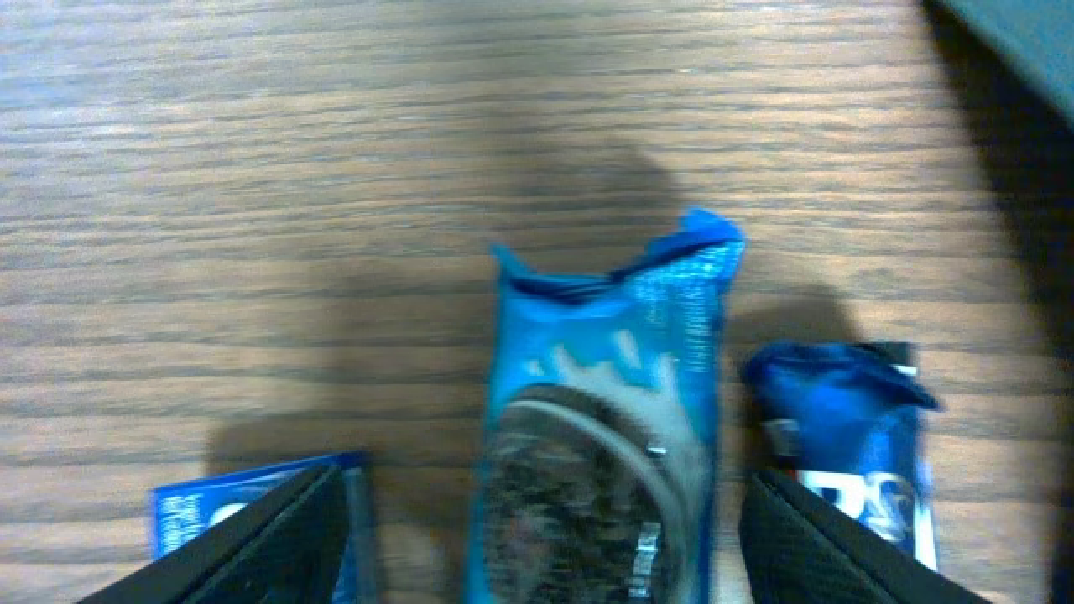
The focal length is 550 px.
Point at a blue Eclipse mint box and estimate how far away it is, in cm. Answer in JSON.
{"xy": [192, 505], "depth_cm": 10.5}
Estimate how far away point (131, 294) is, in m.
0.136
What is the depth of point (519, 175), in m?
0.141
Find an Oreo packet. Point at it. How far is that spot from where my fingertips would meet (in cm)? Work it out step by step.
Where the fingertips would meet: pixel (535, 495), depth ~ 9.5 cm
Oreo packet: pixel (591, 520), depth ~ 8.5 cm
Ahead = object depth - fingertip depth = 8.5 - 9.5 = -1.0 cm
Right of the fingertips ~ 0.9 cm
Down from the fingertips ~ 0.0 cm
Straight-line distance = sqrt(ahead**2 + right**2 + down**2) = sqrt((-1.0)**2 + 0.9**2 + 0.0**2) = 1.3 cm
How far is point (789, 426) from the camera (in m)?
0.111
